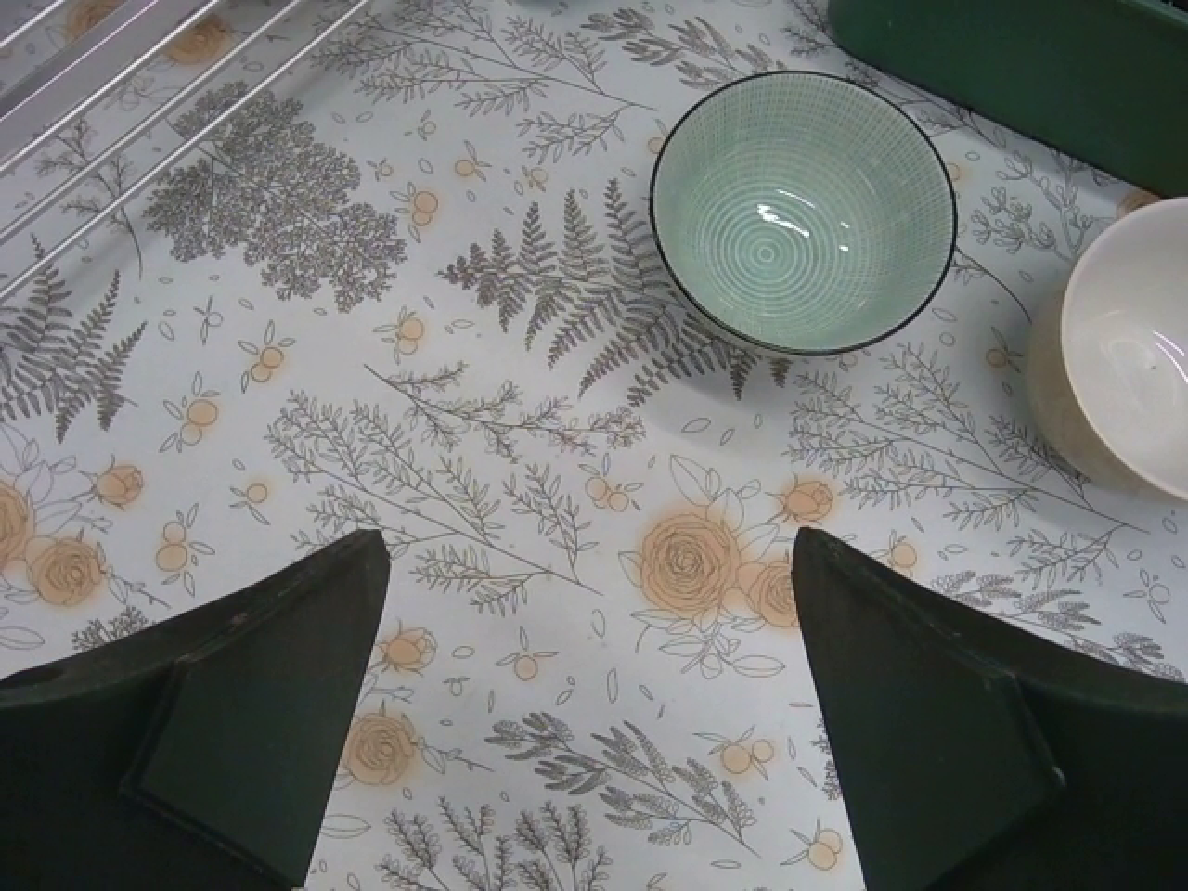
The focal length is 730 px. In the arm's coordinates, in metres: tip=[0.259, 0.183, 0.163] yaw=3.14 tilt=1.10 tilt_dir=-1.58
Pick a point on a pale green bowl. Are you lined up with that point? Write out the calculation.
Pale green bowl: pixel (806, 205)
Where the gripper would land if lowered straight down: (592, 583)
Gap right in the picture ≈ 0.090 m
Gap up in the picture ≈ 0.155 m
Picture right, in the arm's axes = (cos(yaw), sin(yaw)) = (cos(3.14), sin(3.14)) = (-1.000, 0.002)
Picture up, in the arm's axes = (-sin(yaw), cos(yaw)) = (-0.002, -1.000)
Move = gap right * picture right + gap up * picture up = 0.090 * (-1.000, 0.002) + 0.155 * (-0.002, -1.000) = (-0.090, -0.155) m
New position = tip + move = (0.259, 0.183) + (-0.090, -0.155) = (0.169, 0.028) m
Length of the move = sqrt((-0.090)^2 + (-0.155)^2) = 0.179 m
Lined up (within 0.02 m)? 0.179 >= 0.02, so no
